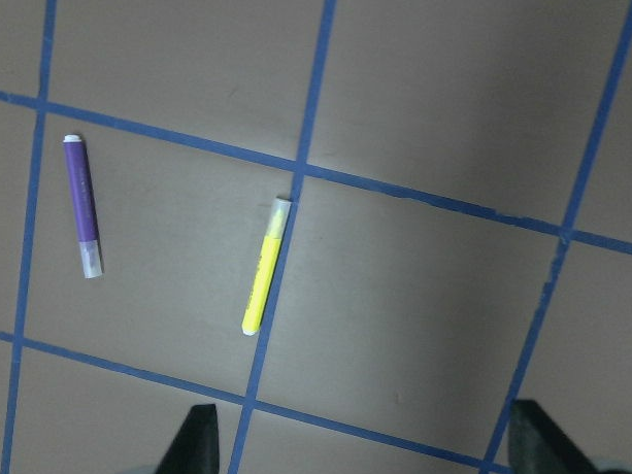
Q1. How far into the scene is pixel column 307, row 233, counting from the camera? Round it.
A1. 44cm.

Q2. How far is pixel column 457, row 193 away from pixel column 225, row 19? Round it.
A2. 25cm.

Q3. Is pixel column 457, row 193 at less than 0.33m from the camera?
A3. No.

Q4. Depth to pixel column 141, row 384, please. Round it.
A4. 48cm.

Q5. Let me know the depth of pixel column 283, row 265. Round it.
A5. 45cm.

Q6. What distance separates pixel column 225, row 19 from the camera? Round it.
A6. 41cm.

